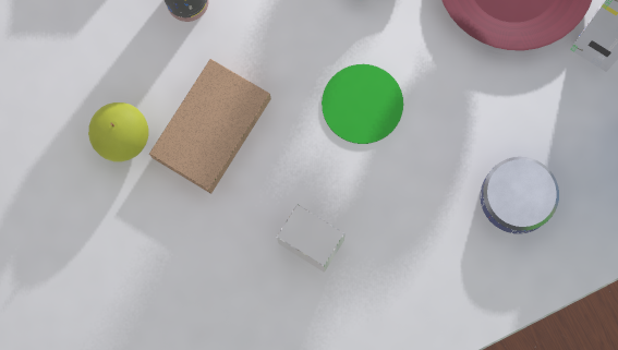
Taking depth into account, the spot at pixel [334, 246] and the box at [210, 125] are 0.21 m apart.
The box at [210, 125] appears at a camera distance of 1.28 m.
From the lens, the spot at pixel [180, 300] is about 1.27 m away.
